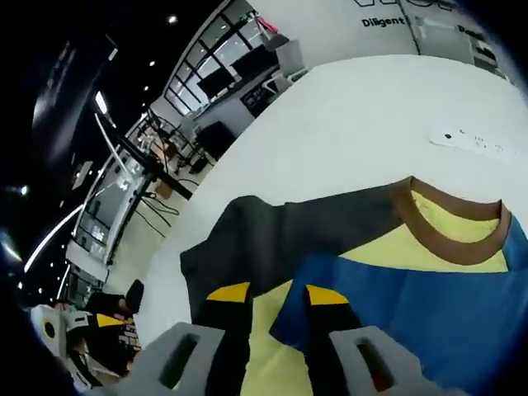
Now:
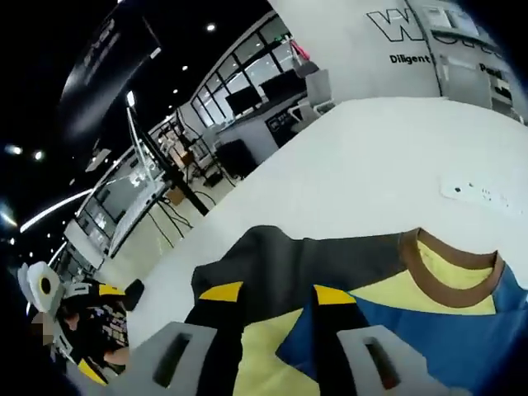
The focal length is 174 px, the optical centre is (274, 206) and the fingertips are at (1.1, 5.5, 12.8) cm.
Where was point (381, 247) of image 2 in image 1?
[372, 202]
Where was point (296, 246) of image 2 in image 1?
[277, 212]
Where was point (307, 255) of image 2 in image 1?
[290, 221]
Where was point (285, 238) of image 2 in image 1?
[265, 207]
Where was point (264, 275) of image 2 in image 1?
[248, 248]
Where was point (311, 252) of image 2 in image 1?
[294, 216]
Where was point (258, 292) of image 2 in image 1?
[244, 267]
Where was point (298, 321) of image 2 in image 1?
[289, 293]
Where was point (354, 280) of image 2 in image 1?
[347, 242]
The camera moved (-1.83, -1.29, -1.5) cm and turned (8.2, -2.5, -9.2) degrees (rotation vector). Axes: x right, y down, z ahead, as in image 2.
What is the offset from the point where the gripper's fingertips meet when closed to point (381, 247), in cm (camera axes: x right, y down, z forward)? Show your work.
Match in image 1: (372, 202)
Lens distortion: too large to triangulate
Depth ≈ 16.2 cm
Right of the camera ≈ 11.8 cm
Down from the camera ≈ 4.6 cm
Offset = (right, down, depth) − fingertips = (11.8, 4.6, 16.2) − (1.1, 5.5, 12.8) = (10.7, -0.9, 3.4) cm
Would closing now pinch that exact spot? no
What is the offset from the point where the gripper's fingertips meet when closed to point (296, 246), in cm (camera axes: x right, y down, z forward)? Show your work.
Match in image 1: (277, 212)
Lens distortion: small
With the camera's turn undone = (277, 212) rotated by (-8.2, 2.5, 9.2) degrees = (282, 238)
Disparity in x = 282 − 296 = -14 px
Pixels from centre = 282 − 274 = 8 px
Depth = (focal length × move right − pixels from centre × move ahead) / disparity = (174 × (-1.83) − 8 × (-1.5)) / (-14) = (-318.42 − (-12)) / (-14) = -306.42 / (-14) = 21.9 cm
Right of the camera ≈ 2.9 cm
Down from the camera ≈ 5.2 cm
Offset = (right, down, depth) − fingertips = (2.9, 5.2, 21.9) − (1.1, 5.5, 12.8) = (1.8, -0.3, 9.1) cm
Would closing now pinch that exact spot? no
